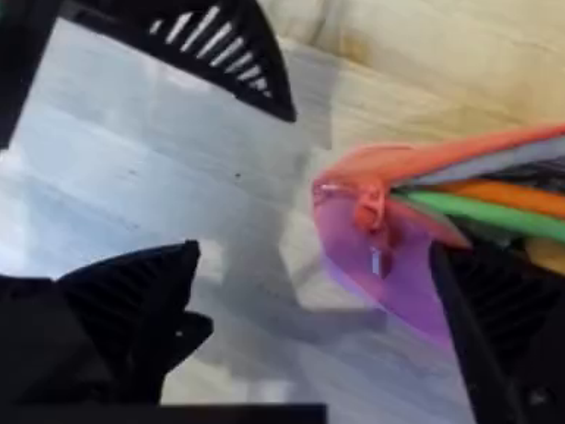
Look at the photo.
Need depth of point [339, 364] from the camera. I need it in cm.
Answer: 29.2 cm
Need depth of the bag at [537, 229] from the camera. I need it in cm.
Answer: 23.0 cm
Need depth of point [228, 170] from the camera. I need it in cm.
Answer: 31.6 cm
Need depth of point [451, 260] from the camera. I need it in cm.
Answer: 16.5 cm
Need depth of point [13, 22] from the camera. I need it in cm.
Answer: 15.1 cm
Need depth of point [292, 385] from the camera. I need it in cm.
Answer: 29.7 cm
